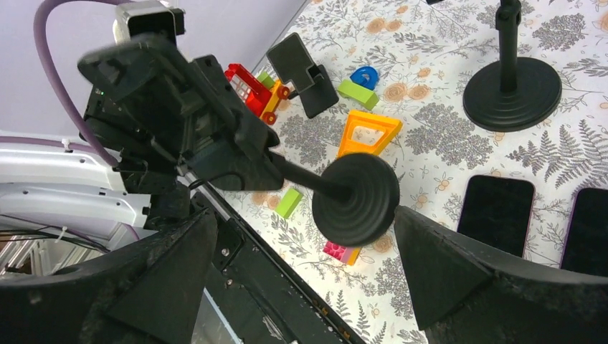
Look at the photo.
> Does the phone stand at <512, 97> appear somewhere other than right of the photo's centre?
no
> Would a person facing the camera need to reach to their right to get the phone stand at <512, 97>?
no
